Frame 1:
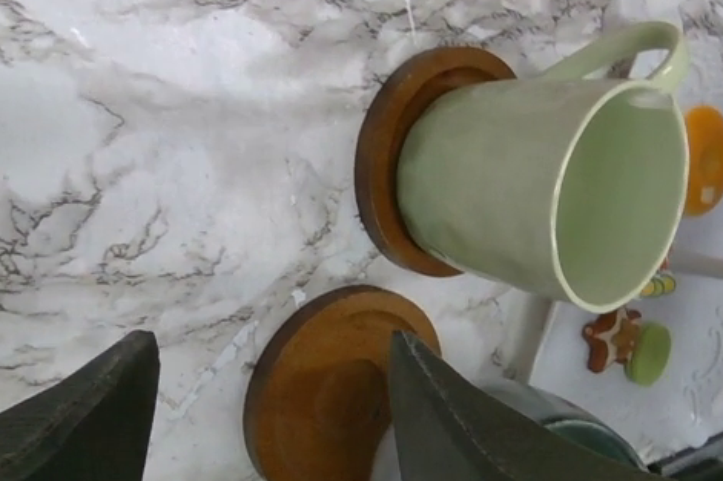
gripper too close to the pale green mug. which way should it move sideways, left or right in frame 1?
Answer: left
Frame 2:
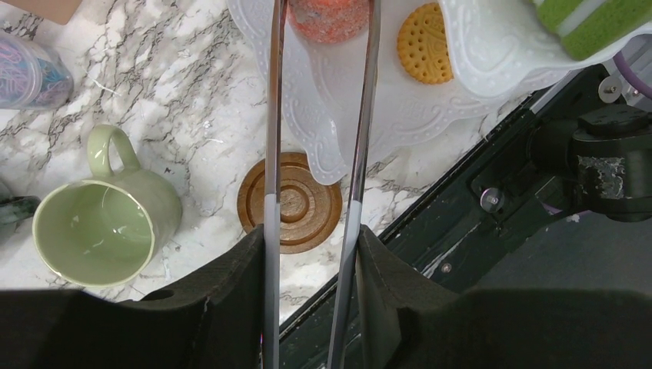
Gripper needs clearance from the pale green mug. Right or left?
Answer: right
